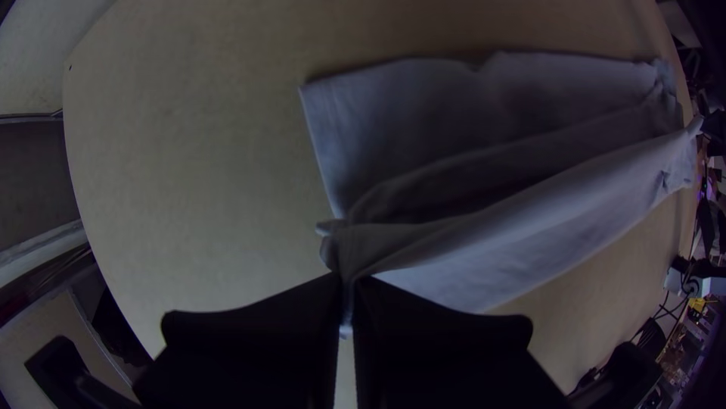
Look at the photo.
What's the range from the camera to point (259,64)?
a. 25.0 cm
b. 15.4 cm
b. 15.4 cm
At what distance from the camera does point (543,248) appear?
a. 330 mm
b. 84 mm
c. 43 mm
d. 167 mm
d. 167 mm
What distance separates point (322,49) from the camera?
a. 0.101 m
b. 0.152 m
b. 0.152 m
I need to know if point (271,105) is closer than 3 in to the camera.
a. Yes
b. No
b. No
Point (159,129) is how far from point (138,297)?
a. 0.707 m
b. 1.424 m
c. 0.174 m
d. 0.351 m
c. 0.174 m
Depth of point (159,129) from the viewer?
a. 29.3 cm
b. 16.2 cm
b. 16.2 cm
